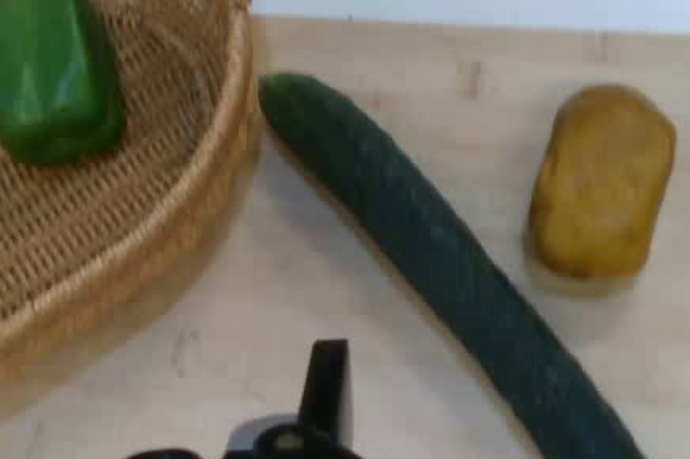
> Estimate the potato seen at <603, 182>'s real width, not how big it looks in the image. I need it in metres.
Looks like 0.053 m.
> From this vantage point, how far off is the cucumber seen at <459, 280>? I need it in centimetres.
Its depth is about 42.0 cm.
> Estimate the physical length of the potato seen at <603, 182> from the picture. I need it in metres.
Around 0.092 m long.
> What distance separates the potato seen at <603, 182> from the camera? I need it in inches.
Approximately 16.2 in.
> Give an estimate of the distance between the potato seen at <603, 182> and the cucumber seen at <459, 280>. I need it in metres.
I'd say 0.075 m.
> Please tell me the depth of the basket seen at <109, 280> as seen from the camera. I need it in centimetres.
That's 42.9 cm.
